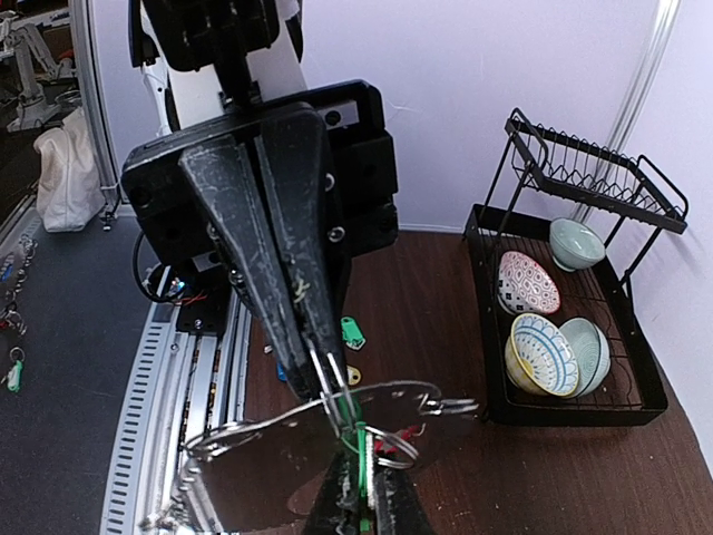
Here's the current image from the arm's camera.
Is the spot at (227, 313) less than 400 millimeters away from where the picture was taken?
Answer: No.
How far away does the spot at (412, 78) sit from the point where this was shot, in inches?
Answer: 22.7 inches.
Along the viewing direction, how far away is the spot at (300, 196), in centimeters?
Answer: 9.4 centimeters.
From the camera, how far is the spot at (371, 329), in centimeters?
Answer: 52.4 centimeters.
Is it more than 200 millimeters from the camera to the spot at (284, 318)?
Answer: No.
